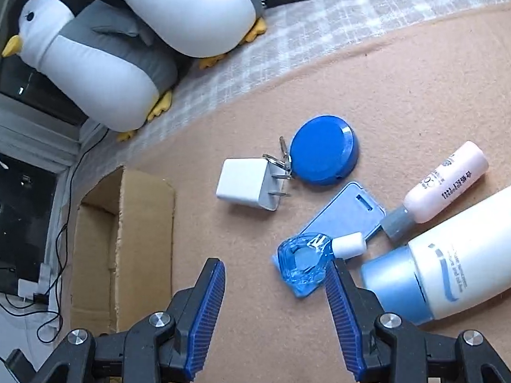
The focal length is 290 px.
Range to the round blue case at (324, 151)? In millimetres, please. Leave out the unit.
191
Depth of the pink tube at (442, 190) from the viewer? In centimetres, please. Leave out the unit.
13.5
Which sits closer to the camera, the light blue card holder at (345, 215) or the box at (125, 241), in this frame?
light blue card holder
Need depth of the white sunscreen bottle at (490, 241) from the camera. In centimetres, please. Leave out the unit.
10.5
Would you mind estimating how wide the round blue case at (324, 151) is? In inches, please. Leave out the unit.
2.0
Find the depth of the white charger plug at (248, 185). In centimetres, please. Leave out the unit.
20.8
